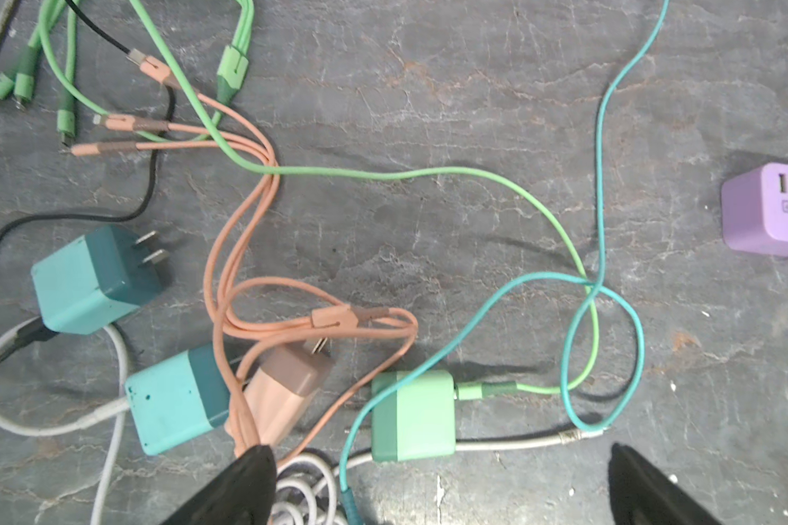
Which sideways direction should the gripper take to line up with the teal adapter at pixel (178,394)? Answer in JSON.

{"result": "left"}

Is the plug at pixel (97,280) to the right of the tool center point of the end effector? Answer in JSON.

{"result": false}

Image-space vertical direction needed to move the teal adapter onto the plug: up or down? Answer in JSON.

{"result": "up"}

